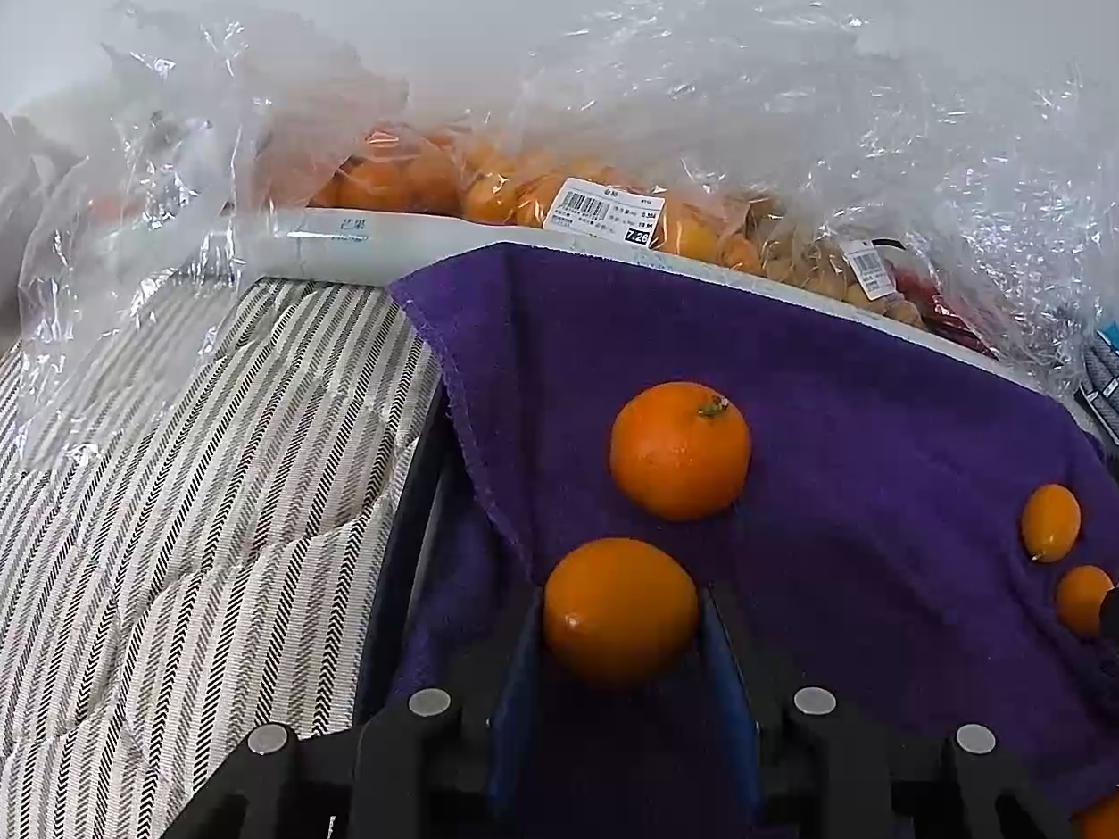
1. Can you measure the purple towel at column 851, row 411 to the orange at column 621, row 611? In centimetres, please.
Around 16.9 cm.
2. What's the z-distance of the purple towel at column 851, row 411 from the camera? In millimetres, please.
Around 227 mm.
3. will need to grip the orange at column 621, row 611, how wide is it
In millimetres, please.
Around 31 mm.
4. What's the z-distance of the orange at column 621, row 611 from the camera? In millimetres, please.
Around 103 mm.
